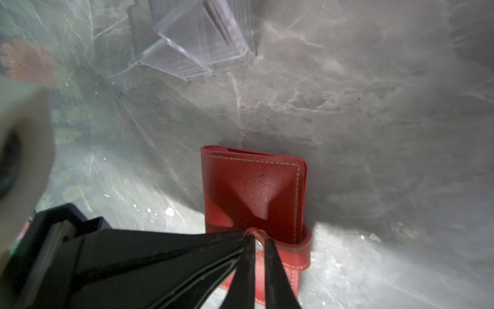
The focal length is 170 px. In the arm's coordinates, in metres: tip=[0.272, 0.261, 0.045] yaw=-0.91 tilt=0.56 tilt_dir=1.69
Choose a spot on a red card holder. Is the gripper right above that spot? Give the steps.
Red card holder: pixel (253, 183)
Going straight down, the gripper lands at: (269, 229)
Gap right in the image: about -0.011 m
Gap up in the image: about 0.026 m
Image right, in the arm's axes = (cos(yaw), sin(yaw)) = (cos(-0.91), sin(-0.91)) = (0.614, -0.790)
Image up, in the arm's axes = (-sin(yaw), cos(yaw)) = (0.790, 0.614)
Move = gap right * image right + gap up * image up = -0.011 * (0.614, -0.790) + 0.026 * (0.790, 0.614) = (0.014, 0.025) m
Target = tip + move = (0.272, 0.261) + (0.014, 0.025) = (0.286, 0.286) m
Distance to move = sqrt(0.014^2 + 0.025^2) = 0.029 m
Lined up (within 0.02 m)? 0.029 >= 0.02, so no
